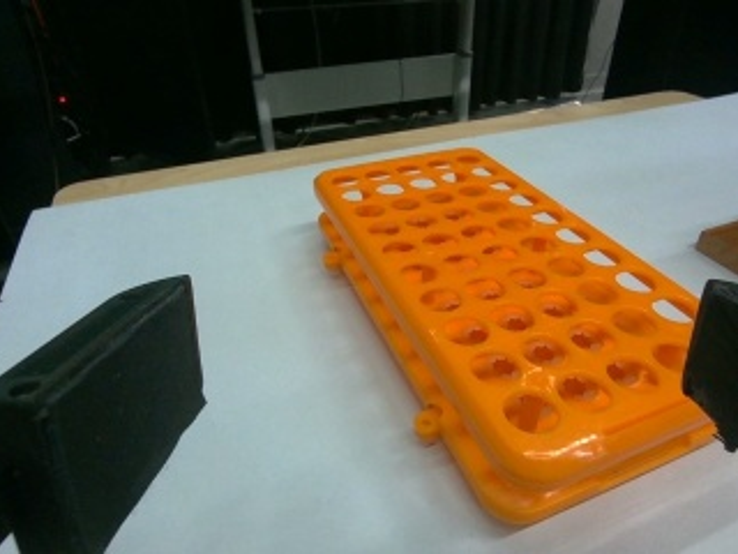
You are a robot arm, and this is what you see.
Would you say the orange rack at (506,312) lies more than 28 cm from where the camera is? No
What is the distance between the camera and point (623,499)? About 19.1 cm
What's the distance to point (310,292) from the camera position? About 30.9 cm
